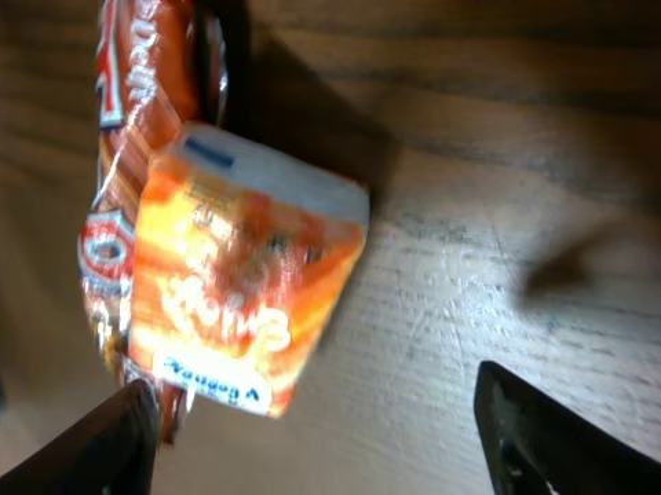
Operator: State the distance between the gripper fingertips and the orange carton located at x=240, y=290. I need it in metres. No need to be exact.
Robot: 0.03 m
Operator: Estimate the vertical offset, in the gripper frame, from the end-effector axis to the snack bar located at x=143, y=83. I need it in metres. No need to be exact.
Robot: up: 0.06 m
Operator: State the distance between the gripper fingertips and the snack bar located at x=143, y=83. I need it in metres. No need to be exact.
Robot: 0.08 m
